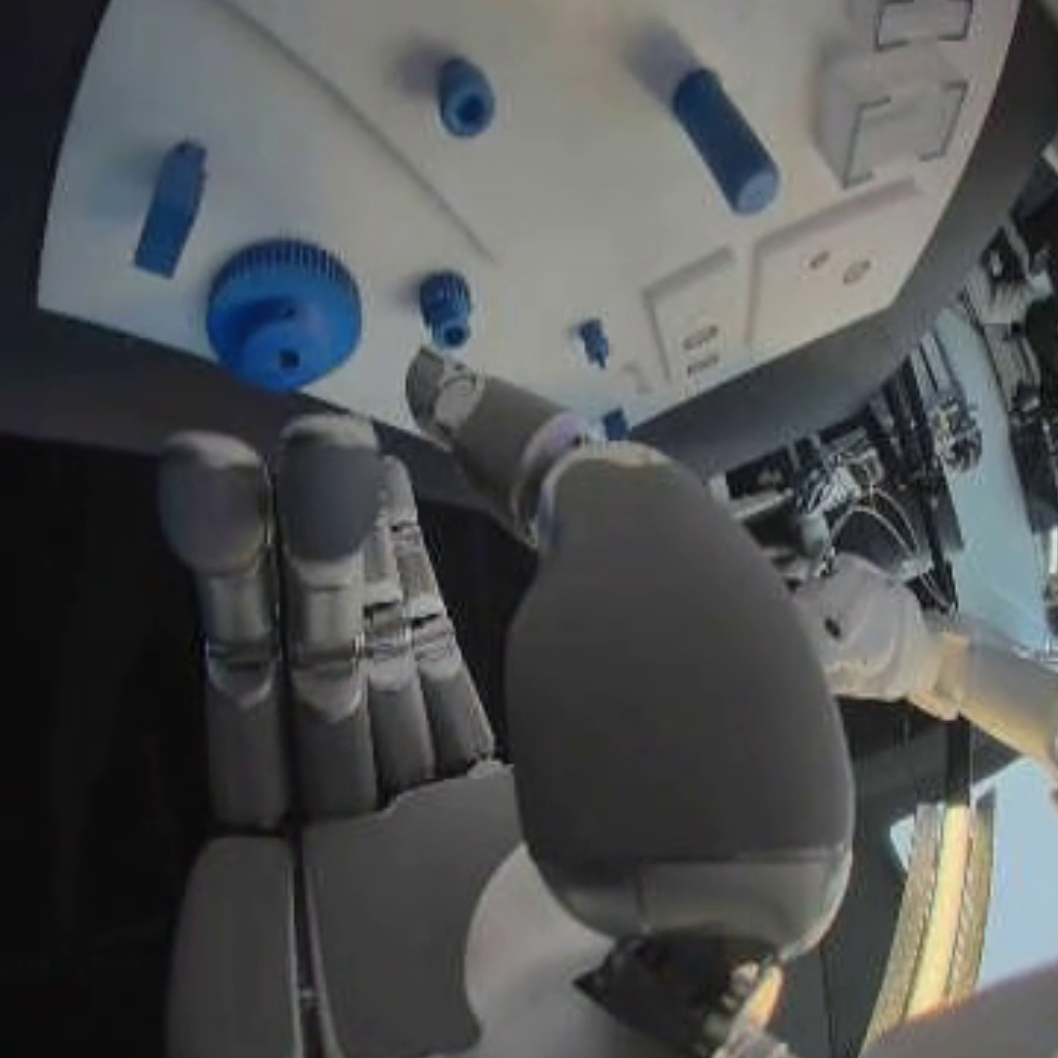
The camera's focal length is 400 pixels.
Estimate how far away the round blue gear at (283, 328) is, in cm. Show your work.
True size ≈ 4.7 cm
Edges: (283, 239), (283, 389)
Apparent size = 389 - 239 = 150 px
Depth = focal length · true size / apparent size = 400 · 4.7 / 150 = 12.5 cm
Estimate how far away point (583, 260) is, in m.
0.15
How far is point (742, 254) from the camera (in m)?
0.17
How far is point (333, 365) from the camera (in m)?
0.15
